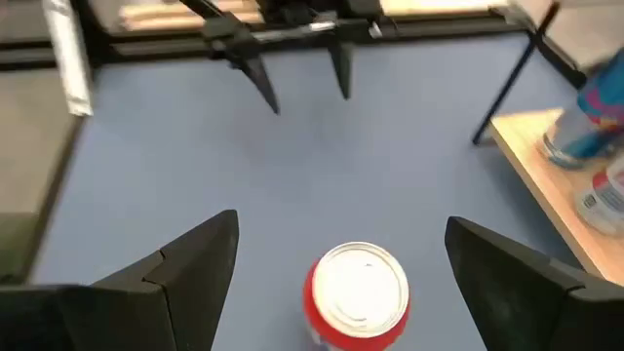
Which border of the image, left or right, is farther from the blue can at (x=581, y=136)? left
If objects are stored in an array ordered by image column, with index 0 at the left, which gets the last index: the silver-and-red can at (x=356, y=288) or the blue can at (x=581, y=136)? the blue can
